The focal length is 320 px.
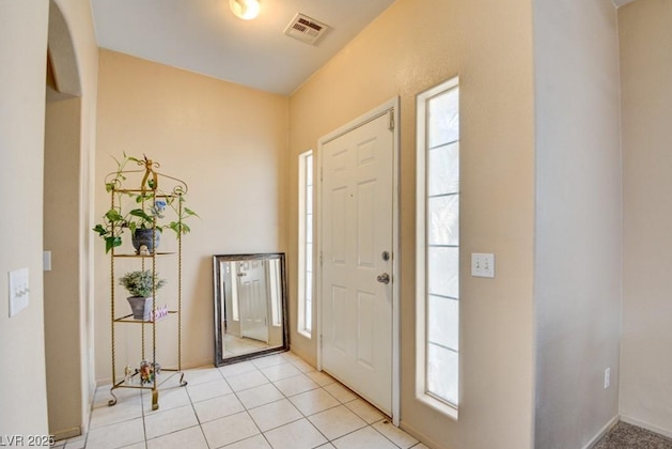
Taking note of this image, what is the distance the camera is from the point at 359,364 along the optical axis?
2.45 meters

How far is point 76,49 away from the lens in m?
1.76

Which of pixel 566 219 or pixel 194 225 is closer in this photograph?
pixel 566 219

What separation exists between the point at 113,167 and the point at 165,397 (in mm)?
1919

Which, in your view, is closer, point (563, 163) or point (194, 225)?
point (563, 163)

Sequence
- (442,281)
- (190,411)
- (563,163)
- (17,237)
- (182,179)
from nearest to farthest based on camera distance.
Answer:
(17,237) < (563,163) < (442,281) < (190,411) < (182,179)

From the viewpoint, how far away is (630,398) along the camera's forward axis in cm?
205

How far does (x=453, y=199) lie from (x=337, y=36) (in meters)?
1.65

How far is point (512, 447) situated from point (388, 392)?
0.84 metres

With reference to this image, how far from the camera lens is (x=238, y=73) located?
309cm

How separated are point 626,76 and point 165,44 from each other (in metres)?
3.39

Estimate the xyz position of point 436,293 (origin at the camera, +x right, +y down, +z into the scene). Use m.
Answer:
(0.61, 0.42, 1.94)

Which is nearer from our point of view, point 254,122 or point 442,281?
point 442,281

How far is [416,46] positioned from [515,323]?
1689mm

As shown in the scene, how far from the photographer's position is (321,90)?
300 cm

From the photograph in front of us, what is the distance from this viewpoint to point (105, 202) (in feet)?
8.73

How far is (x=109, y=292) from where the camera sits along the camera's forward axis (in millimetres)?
2662

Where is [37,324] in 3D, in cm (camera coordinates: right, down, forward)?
(-98, 33, 105)

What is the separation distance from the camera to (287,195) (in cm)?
357

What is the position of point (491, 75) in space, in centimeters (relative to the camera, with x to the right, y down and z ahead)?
(77, -74, 159)

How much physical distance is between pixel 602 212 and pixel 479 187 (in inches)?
36.0

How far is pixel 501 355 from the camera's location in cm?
153

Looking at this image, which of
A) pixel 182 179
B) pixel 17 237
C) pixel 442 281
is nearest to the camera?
pixel 17 237
